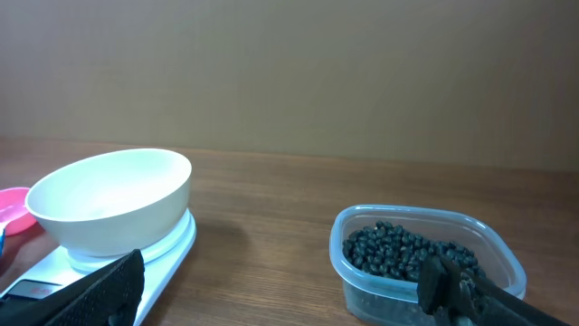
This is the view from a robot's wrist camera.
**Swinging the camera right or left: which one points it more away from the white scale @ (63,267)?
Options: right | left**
right

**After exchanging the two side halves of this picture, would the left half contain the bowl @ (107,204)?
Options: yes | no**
no

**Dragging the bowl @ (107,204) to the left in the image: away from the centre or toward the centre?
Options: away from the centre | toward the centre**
away from the centre

